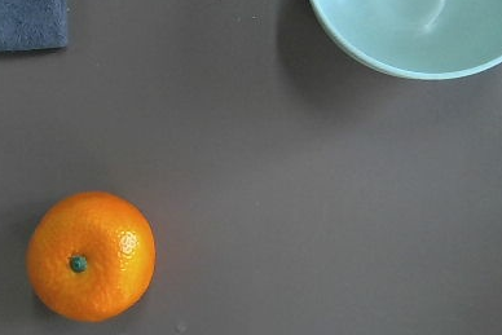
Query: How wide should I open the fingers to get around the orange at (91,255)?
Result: approx. 6.9 cm
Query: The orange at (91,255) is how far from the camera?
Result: approx. 31.7 cm
